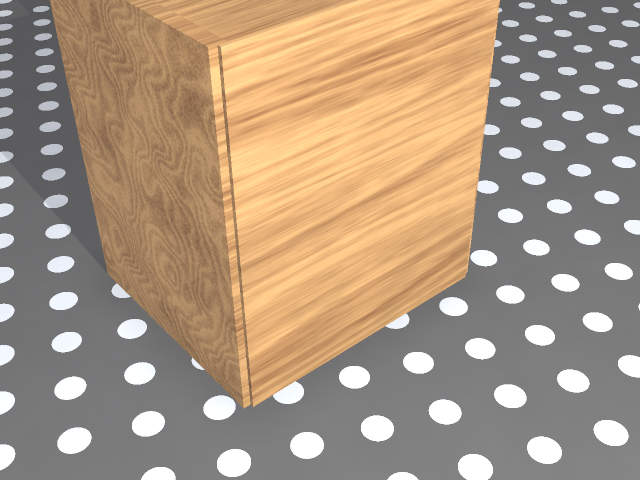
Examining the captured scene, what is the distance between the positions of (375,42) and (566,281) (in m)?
0.33

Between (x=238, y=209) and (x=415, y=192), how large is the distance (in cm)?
17.6

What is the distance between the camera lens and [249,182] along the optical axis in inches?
21.25

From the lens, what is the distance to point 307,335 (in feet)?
2.16

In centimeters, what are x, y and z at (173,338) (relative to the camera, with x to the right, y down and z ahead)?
(-12.4, 8.4, 71.7)

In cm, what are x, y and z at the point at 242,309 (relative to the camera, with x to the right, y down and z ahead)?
(-5.5, 4.9, 59.7)

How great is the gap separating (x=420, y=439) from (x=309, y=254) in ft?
0.53

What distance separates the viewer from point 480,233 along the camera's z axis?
83.2cm

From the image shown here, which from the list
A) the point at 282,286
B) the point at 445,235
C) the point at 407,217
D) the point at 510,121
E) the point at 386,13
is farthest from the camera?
the point at 510,121

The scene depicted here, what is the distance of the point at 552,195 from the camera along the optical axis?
88.3cm

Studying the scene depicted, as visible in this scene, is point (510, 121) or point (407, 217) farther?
point (510, 121)

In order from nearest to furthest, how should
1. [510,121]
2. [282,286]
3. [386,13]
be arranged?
[386,13] < [282,286] < [510,121]

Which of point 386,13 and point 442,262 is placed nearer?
point 386,13

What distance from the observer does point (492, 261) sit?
796mm

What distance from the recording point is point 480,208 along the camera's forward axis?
86.6 centimetres

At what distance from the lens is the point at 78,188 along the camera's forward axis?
0.91 metres

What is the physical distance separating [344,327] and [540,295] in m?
0.19

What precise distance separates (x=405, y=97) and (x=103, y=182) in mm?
264

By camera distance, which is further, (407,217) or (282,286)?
(407,217)

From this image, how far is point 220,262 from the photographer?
579 mm

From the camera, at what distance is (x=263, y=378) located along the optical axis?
2.124 feet

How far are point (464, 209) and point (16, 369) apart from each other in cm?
39.6

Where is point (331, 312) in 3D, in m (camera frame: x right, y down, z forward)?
(0.009, 0.057, 0.666)
